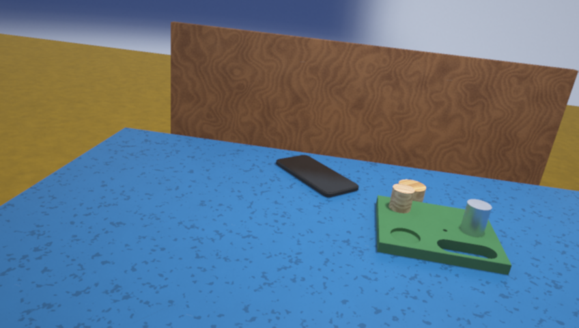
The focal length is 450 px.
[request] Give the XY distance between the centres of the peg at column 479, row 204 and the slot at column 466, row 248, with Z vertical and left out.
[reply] 5.3 cm
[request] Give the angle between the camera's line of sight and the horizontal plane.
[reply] 22°
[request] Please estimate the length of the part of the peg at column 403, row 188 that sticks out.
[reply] 3.1 cm
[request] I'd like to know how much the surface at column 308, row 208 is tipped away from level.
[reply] 0°
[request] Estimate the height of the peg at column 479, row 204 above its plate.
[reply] 3.9 cm
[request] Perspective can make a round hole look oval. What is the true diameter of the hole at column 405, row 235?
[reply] 3.8 cm
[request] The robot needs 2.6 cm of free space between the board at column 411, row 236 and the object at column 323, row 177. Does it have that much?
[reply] yes
